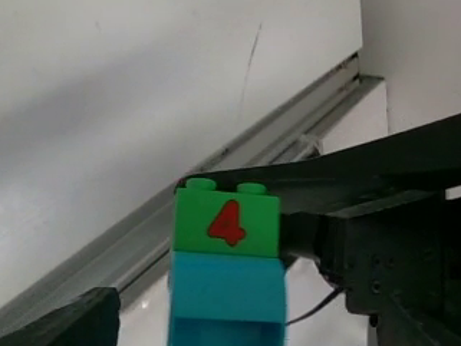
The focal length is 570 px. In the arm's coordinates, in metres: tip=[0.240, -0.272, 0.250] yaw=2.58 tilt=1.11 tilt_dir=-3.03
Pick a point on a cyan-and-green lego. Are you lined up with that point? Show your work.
Cyan-and-green lego: pixel (226, 307)
Spot straight below the gripper: (208, 294)
Offset right in the image ≈ 0.003 m
Offset up in the image ≈ -0.004 m
Image right, in the arm's axes = (cos(yaw), sin(yaw)) = (cos(2.58), sin(2.58)) = (-0.846, 0.533)
Image up, in the arm's axes = (-sin(yaw), cos(yaw)) = (-0.533, -0.846)
Move = offset right · image right + offset up · image up = 0.003 · (-0.846, 0.533) + (-0.004) · (-0.533, -0.846) = (0.000, 0.005) m
New position = tip + move = (0.240, -0.272) + (0.000, 0.005) = (0.240, -0.267) m
Distance to move = √(0.000² + 0.005²) = 0.005 m
Lined up (within 0.02 m)? 0.005 < 0.02, so yes
